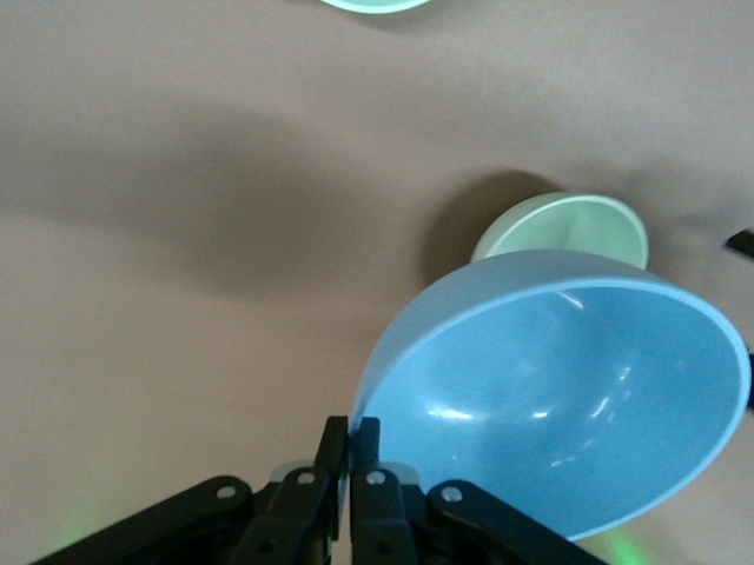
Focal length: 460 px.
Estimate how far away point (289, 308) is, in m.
0.362
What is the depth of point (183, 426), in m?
0.406
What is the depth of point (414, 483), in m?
0.125
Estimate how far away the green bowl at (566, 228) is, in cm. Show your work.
True size ~ 11.0 cm
Edges: (489, 226), (646, 232)
Size in the image = sqrt((646 - 489)**2 + (232 - 226)**2) = 157 px
Distance = focal length * true size / size in the image = 460 * 11.0 / 157 = 32.2 cm
